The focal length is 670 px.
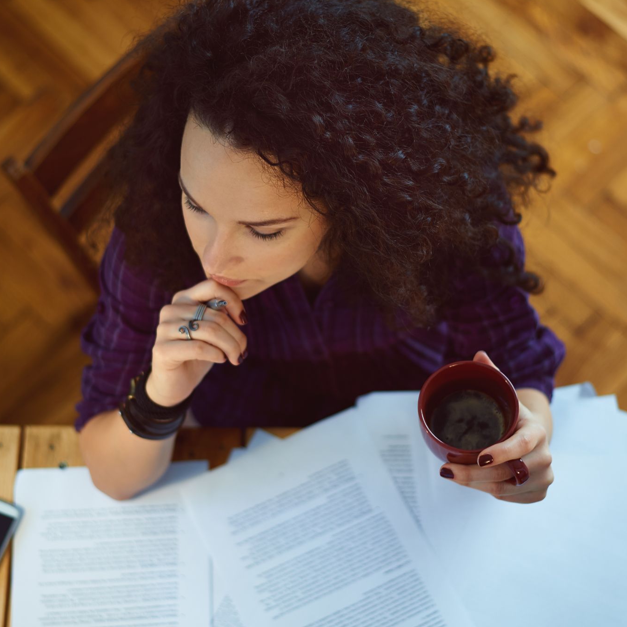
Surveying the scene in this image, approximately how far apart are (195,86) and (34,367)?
1.27 metres

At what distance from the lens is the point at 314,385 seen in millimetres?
1303

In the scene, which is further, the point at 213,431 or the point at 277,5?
the point at 213,431

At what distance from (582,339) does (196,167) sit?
4.68 feet

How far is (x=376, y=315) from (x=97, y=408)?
49 centimetres

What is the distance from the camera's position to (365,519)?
102 centimetres

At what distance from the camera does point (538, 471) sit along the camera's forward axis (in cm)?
90

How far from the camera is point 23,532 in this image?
3.31ft

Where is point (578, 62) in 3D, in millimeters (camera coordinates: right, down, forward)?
(835, -792, 2106)

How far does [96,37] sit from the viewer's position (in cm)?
213

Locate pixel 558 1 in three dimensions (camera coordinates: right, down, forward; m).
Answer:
(0.80, -1.01, 2.17)

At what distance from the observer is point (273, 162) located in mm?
778

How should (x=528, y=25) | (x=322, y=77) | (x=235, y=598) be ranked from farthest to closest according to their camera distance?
(x=528, y=25)
(x=235, y=598)
(x=322, y=77)

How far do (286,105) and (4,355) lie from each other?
4.68 feet

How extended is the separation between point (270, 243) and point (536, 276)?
0.51 m

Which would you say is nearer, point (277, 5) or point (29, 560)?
point (277, 5)

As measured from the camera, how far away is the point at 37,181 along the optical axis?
111 centimetres

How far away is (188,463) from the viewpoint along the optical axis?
108cm

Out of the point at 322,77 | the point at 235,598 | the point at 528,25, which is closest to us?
the point at 322,77

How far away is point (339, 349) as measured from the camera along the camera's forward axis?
1194 millimetres

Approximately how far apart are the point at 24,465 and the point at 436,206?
747 millimetres

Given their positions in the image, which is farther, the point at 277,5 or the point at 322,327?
the point at 322,327

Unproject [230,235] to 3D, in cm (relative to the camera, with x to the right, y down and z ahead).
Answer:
(-10, -10, 83)
